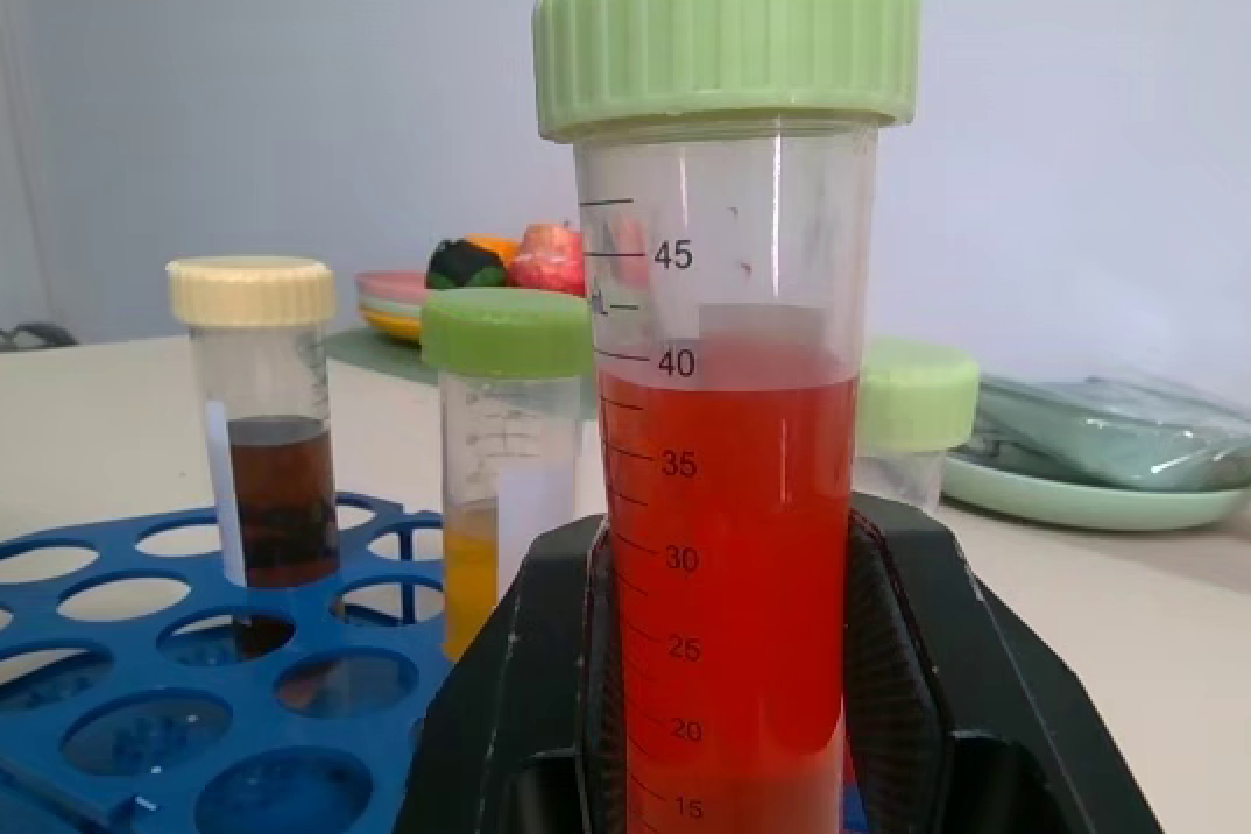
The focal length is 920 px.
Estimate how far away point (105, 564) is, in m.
0.229
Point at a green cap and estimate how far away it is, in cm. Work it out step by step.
Position in the image: (630, 43)
Edges: (536, 57), (916, 57)
Span in the image = 916 - 536 = 380 px
Actual span ≈ 3.1 cm
Depth = focal length × actual span / span in the image = 920 × 3.1 / 380 = 7.5 cm
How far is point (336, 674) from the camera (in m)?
0.196
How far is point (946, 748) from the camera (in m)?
0.065
